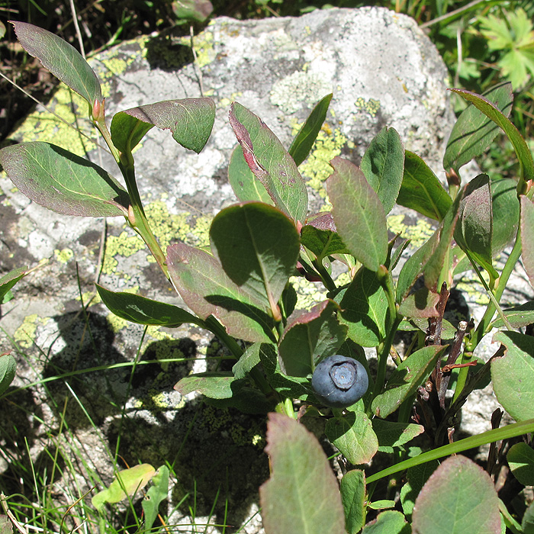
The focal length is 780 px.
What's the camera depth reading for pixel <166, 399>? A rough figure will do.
15 cm.

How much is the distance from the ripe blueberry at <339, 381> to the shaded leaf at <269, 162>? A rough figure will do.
4 cm.

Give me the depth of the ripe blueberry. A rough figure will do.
10 cm.

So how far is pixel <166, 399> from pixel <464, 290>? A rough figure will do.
7 cm.

